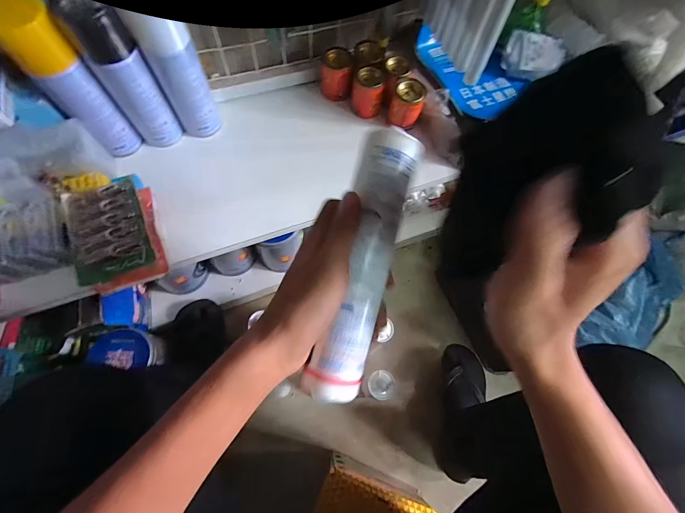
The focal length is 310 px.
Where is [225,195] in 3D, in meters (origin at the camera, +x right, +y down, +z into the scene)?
(-0.242, -0.127, 0.642)

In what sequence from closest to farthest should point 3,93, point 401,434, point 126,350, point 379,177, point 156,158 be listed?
point 379,177
point 3,93
point 156,158
point 126,350
point 401,434

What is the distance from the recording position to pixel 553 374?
0.625 feet

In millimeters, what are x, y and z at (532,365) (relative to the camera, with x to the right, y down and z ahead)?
(117, 67, 190)

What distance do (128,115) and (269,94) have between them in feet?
0.848

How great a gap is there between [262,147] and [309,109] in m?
0.128

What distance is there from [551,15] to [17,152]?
874 mm

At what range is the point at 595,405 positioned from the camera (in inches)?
7.71

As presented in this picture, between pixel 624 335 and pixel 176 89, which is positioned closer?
pixel 176 89

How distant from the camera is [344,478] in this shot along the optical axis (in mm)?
489

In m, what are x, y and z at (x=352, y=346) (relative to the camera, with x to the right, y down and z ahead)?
(0.008, 0.069, 0.236)

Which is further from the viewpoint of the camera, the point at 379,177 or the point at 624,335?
the point at 624,335

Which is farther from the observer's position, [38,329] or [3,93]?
[38,329]

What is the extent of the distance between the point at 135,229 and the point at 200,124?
0.205 m

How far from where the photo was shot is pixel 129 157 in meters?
0.506

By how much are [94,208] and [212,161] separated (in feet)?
0.795

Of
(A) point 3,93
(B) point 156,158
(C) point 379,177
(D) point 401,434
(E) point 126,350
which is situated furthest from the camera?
(D) point 401,434

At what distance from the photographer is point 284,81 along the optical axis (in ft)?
1.920

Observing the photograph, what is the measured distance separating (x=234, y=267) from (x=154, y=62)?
16.99 inches

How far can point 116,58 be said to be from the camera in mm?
392

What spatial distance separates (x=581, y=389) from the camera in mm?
192

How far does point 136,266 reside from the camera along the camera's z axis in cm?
40.8

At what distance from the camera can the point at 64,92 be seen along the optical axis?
1.312 ft
